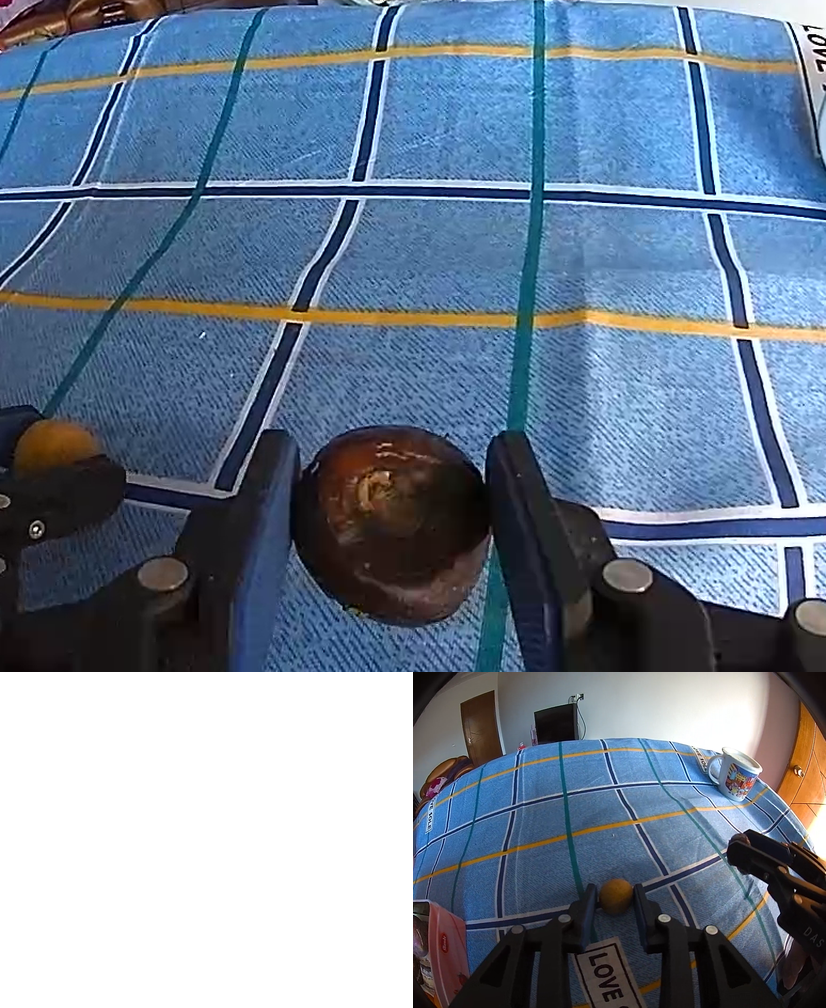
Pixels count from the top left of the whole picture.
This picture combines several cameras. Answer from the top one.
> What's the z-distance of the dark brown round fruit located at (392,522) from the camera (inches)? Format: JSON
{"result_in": 4.4}
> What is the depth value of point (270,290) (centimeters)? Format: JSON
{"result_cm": 24.1}
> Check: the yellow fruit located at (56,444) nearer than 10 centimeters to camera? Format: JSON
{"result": false}
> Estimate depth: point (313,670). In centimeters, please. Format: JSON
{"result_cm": 13.6}
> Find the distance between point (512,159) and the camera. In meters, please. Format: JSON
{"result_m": 0.278}
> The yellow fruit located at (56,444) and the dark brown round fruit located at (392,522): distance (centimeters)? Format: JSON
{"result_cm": 11.4}
